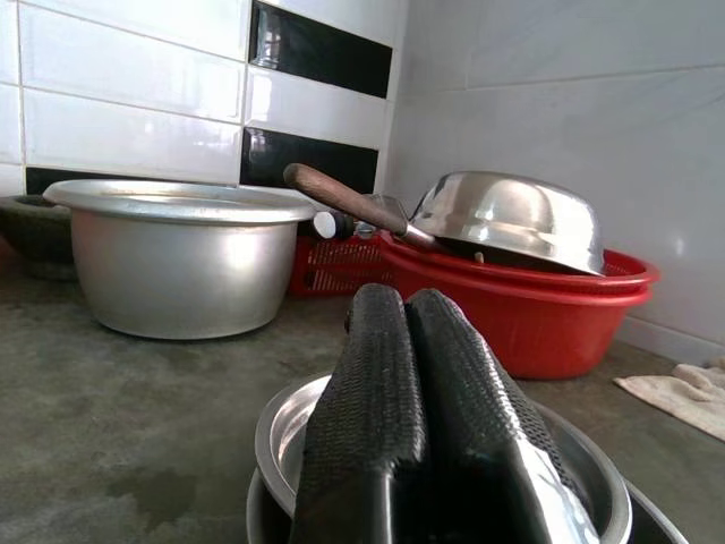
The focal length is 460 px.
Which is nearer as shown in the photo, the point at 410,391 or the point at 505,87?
the point at 410,391

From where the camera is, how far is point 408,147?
2.894 ft

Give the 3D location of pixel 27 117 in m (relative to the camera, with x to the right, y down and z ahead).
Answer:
(-0.430, -0.190, 0.587)

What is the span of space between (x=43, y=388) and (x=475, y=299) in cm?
32.6

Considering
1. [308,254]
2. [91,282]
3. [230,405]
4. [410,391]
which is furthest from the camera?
[308,254]

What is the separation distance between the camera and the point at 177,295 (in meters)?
0.38

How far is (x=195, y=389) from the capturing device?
1.089ft

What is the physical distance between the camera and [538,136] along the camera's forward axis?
26.23 inches

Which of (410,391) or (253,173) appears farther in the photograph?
(253,173)

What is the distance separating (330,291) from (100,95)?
41.3 centimetres

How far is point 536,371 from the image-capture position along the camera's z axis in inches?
16.34

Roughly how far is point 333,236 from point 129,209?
0.23 meters

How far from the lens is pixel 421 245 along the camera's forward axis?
0.40 metres

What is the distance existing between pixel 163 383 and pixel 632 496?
30.0 centimetres

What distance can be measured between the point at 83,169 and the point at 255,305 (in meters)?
0.39

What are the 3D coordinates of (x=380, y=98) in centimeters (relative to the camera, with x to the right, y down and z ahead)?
(3.1, -32.1, 88.1)

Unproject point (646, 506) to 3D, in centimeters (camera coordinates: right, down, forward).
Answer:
(13.5, 11.5, 22.0)

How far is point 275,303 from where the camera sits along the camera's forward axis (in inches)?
18.15

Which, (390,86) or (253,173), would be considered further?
(390,86)

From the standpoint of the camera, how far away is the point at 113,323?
401 millimetres

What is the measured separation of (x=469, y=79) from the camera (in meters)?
0.76

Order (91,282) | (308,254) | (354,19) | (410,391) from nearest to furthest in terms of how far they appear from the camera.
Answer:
1. (410,391)
2. (91,282)
3. (308,254)
4. (354,19)

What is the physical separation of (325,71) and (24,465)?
2.388 ft
